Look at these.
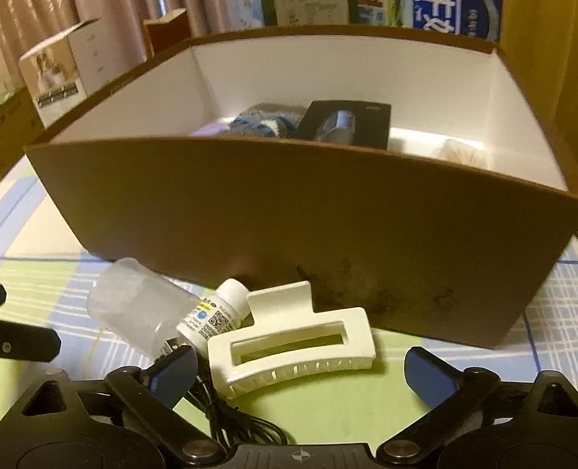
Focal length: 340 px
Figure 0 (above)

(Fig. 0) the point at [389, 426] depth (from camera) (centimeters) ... 15.1
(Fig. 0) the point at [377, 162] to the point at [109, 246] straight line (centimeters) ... 22.1
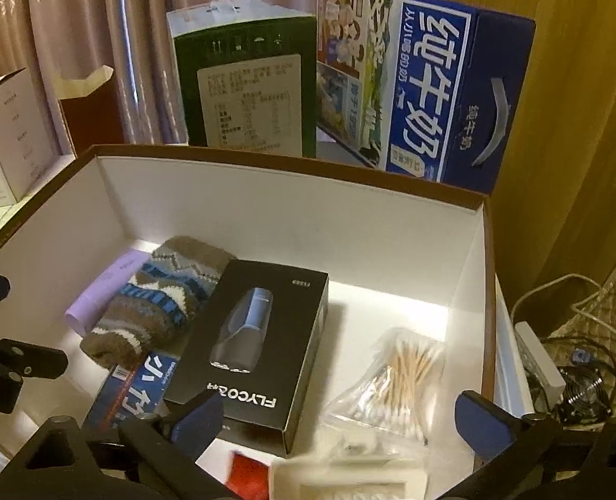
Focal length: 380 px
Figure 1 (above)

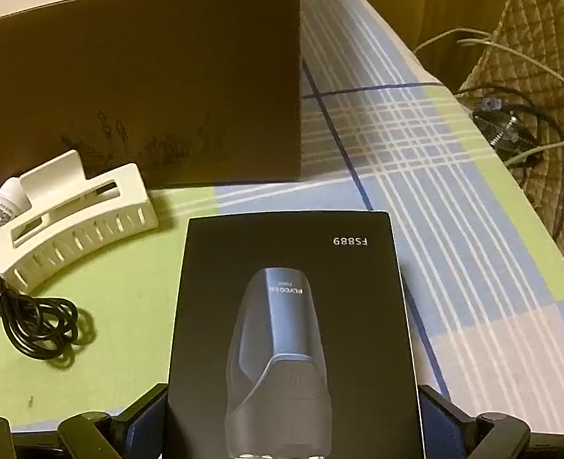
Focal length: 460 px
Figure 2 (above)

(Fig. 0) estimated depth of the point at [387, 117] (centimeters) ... 28.4
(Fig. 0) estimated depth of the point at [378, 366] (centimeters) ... 17.8
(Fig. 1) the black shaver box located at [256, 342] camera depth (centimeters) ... 24.2
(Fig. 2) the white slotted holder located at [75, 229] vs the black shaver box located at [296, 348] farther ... white slotted holder
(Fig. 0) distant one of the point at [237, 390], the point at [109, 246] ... point at [109, 246]
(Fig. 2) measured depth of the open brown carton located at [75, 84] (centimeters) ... 19.5
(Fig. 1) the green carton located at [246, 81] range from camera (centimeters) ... 32.3
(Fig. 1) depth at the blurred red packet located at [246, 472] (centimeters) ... 20.3
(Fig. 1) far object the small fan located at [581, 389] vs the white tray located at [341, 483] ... small fan
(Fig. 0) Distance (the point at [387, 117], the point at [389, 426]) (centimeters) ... 24.5
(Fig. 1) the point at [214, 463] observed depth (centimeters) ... 22.3
